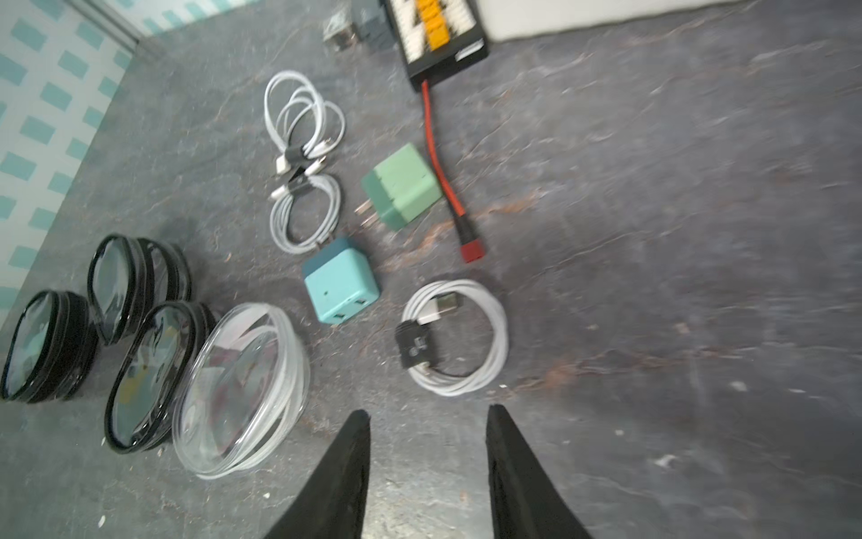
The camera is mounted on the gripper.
the teal adapter at column 336, row 272 ahead of fingertips along the gripper's pointing direction (m) ... 0.12
the green adapter at column 399, row 186 vertical offset from gripper line, tool frame (m) ... 0.04 up
forward gap from fingertips along the tool axis to the green adapter at column 399, row 186 (m) ... 0.14
left or right from the jaws to the teal adapter at column 336, row 272 ... left
gripper lateral delta to the green adapter at column 399, row 186 (m) ... 0.02 to the left
